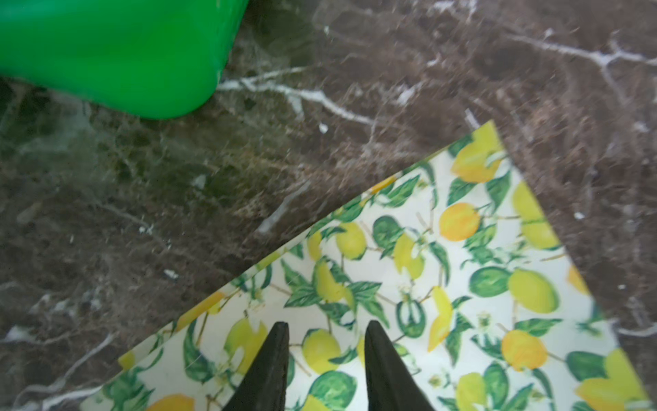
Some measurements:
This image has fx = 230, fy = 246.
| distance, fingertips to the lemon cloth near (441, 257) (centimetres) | 9 |
